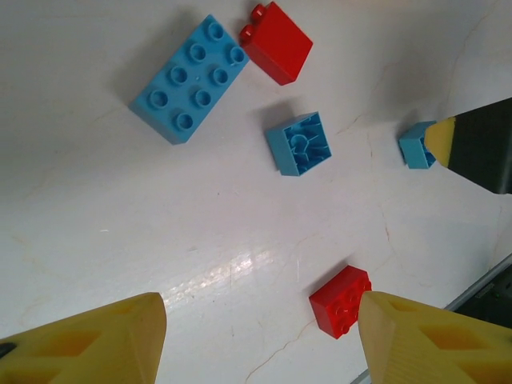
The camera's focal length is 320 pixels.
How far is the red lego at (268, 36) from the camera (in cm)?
19.8
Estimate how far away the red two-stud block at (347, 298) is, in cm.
25.2
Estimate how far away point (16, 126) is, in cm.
14.0
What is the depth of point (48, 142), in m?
0.146
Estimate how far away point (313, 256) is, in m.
0.241
